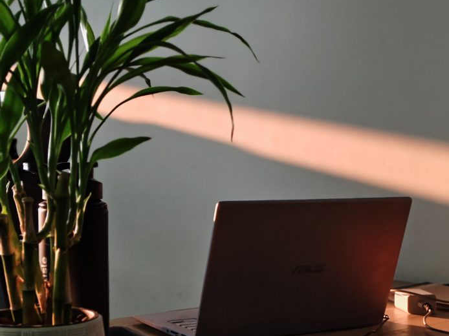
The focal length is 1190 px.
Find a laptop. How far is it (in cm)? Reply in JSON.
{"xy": [294, 269], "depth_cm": 169.9}
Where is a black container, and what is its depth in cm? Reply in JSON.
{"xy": [87, 256], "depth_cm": 148.0}
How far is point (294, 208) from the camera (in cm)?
167.0
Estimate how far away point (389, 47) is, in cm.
237.2
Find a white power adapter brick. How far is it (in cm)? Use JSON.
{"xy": [415, 300], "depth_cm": 194.4}
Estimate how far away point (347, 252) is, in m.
1.743
